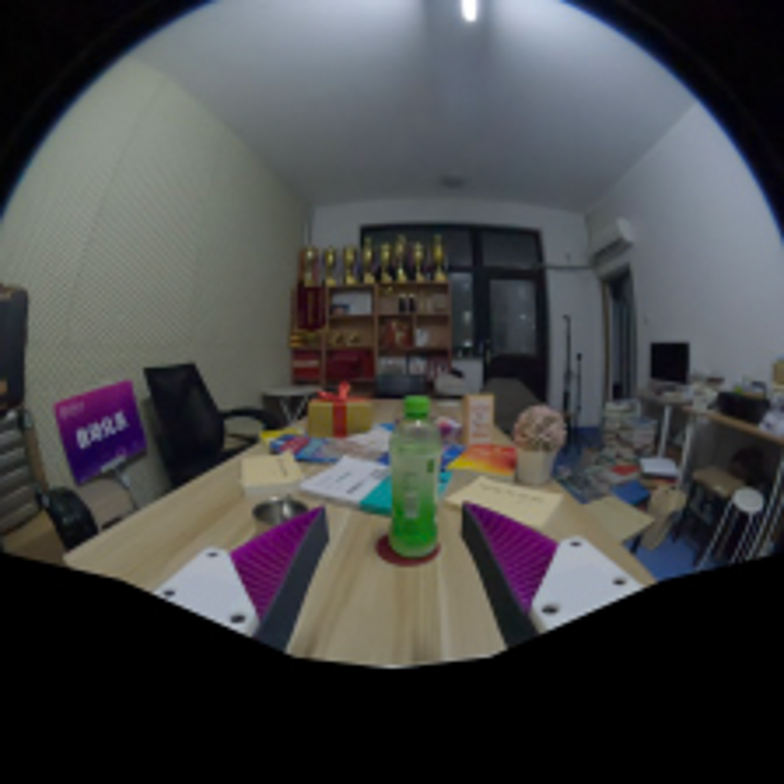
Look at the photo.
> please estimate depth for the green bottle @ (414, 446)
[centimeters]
~32.8 centimeters
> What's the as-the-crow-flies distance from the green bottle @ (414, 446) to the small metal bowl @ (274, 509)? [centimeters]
~22.6 centimeters
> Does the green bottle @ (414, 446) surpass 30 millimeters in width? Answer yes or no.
yes
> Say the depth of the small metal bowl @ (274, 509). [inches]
~15.2 inches
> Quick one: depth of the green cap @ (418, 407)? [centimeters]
~34.3 centimeters
